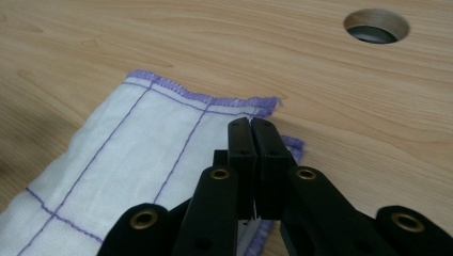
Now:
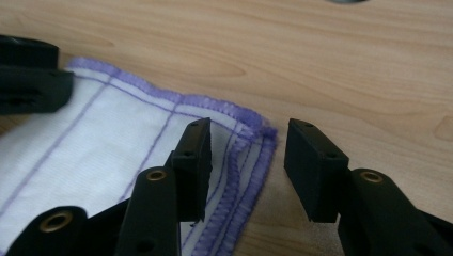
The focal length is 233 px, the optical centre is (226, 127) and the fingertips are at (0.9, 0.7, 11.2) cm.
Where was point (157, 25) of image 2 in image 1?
[210, 52]
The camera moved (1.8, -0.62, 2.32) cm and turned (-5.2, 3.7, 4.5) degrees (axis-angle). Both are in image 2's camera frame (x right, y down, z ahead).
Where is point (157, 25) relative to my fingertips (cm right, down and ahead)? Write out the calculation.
Match in image 1: (210, 52)
Lens distortion: small
With the camera's turn undone = (210, 52) rotated by (5.2, -3.7, -4.5) degrees = (187, 29)
Shift in x = 187 - 157 = 30 px
Pixels from centre = 187 - 226 = -39 px
Depth = (focal length × move right - pixels from centre × move ahead) / shift = (233 × 1.8 - (-39) × 2.32) / 30 = (419.4 - (-90.48)) / 30 = 509.88 / 30 = 17.0 cm
Right of the camera ≈ -5.0 cm
Down from the camera ≈ -7.6 cm
From the fingertips = (right, down, depth) - fingertips = (-5.0, -7.6, 17.0) - (0.9, 0.7, 11.2) = (-5.9, -8.3, 5.8) cm
Is that point where the fingertips would close? no
